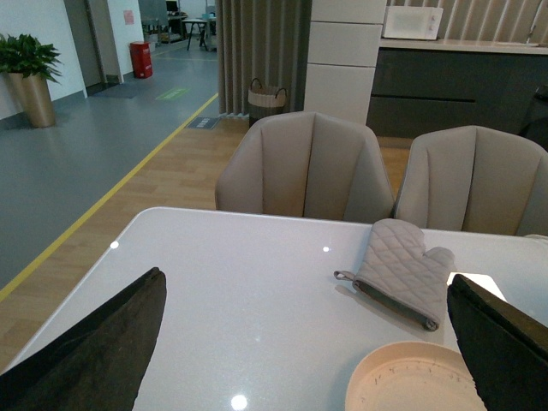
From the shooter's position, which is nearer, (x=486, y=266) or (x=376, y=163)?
(x=486, y=266)

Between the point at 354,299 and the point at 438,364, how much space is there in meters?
0.16

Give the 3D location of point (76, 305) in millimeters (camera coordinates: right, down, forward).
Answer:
(-315, 152, 543)

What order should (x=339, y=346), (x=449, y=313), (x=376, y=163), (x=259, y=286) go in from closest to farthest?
(x=449, y=313) < (x=339, y=346) < (x=259, y=286) < (x=376, y=163)

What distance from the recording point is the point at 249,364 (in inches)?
18.17

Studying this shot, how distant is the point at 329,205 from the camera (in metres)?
0.89

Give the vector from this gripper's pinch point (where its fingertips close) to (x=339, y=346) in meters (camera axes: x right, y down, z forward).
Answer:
(0.086, 0.174, 0.386)

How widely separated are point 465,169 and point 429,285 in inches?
16.89

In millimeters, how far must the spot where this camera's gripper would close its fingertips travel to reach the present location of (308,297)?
489

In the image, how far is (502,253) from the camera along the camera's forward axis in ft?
2.29

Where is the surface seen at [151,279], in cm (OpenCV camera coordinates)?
(-3.2, 1.8, 9.0)

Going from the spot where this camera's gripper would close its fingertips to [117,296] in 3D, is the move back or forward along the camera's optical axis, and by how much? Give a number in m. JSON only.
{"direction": "back", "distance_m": 0.019}

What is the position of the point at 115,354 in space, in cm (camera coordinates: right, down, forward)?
(-3.4, 3.1, 7.3)

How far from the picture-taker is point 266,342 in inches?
19.45

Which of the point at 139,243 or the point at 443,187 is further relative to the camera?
the point at 443,187

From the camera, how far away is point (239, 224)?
783mm

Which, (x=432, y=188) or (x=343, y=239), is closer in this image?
(x=343, y=239)

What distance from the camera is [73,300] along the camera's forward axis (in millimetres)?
552

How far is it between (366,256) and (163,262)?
0.38 metres

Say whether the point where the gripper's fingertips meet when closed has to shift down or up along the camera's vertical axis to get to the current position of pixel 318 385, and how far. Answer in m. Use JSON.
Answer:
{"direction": "down", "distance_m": 0.203}

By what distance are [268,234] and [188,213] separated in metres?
0.21

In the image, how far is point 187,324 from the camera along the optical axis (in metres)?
0.52

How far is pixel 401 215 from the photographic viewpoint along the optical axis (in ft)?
2.62

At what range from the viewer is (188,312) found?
0.54 m

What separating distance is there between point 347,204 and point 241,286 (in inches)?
15.92

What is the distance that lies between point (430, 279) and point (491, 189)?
43.3cm

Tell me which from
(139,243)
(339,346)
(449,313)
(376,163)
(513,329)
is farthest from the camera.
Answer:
(376,163)
